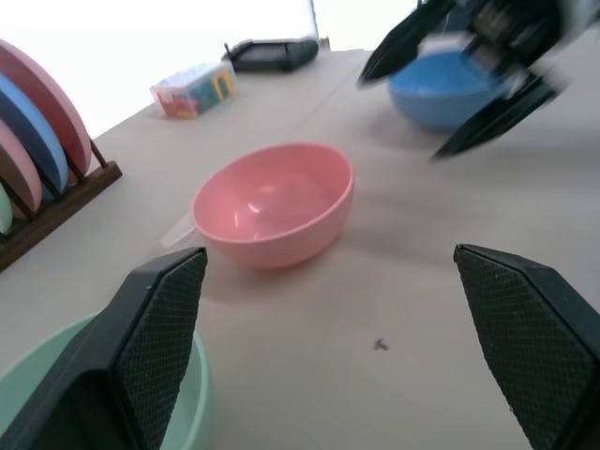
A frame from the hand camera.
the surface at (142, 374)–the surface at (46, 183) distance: 479 millimeters
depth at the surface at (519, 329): 74 millimeters
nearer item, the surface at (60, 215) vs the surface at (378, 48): the surface at (378, 48)
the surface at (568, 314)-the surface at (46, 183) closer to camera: the surface at (568, 314)
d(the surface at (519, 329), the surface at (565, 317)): 12 millimeters
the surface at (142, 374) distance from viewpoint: 62 millimeters
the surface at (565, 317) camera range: 63 millimeters
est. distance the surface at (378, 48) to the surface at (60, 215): 418 millimeters
